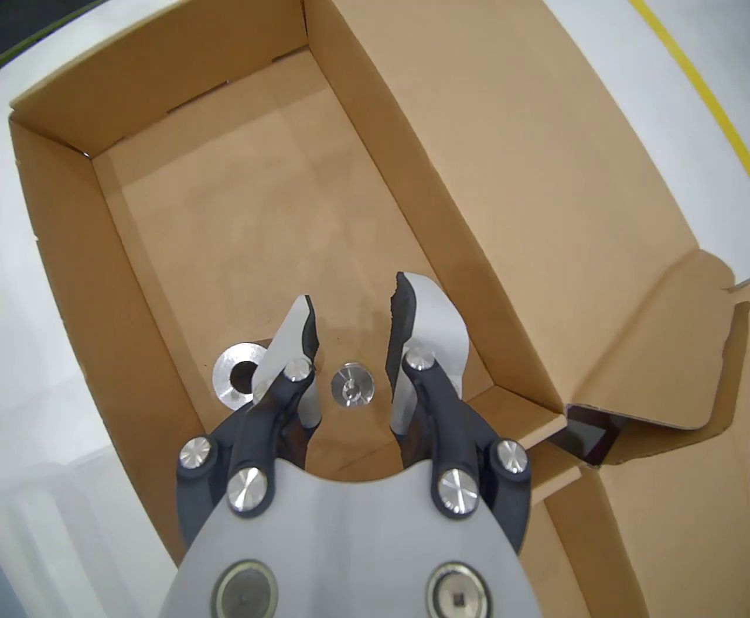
Q: Width of the silver disc at (x=353, y=385) please. Use m.
A: 0.030 m
